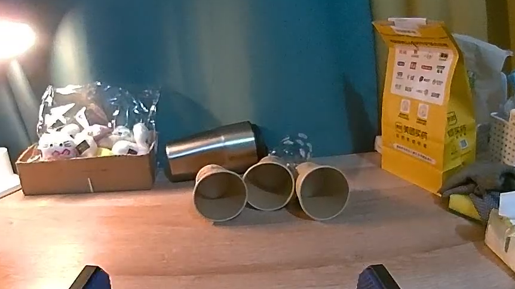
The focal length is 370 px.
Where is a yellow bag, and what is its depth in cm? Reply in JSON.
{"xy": [422, 100], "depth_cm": 50.4}
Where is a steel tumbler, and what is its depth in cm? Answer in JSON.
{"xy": [212, 151], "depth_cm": 62.5}
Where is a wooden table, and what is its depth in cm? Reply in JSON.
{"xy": [299, 255], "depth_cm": 41.7}
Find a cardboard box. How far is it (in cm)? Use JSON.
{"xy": [87, 169], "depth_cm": 59.8}
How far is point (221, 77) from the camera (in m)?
0.683
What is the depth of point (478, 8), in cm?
58.3
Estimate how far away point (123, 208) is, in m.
0.559
